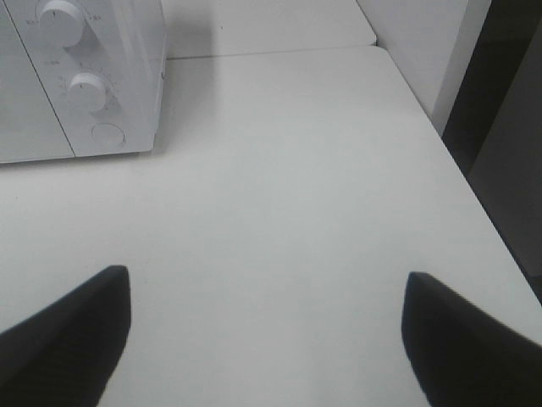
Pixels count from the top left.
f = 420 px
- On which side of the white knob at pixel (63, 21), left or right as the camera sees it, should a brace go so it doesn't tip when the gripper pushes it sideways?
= left
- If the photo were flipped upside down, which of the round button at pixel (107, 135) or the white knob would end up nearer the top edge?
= the round button
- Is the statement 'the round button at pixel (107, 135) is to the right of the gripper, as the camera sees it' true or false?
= false
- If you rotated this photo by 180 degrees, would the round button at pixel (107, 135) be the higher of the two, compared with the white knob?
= yes
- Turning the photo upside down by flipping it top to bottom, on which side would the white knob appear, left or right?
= left
